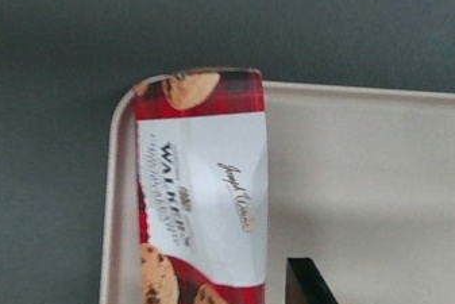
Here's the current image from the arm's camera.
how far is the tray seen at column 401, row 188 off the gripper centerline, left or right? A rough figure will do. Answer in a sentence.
That's 0.16 meters to the right.
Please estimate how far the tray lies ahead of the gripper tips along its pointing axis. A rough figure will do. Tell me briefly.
0.16 meters more.
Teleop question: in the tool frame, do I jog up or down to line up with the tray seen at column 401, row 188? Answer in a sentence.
You'd move down.
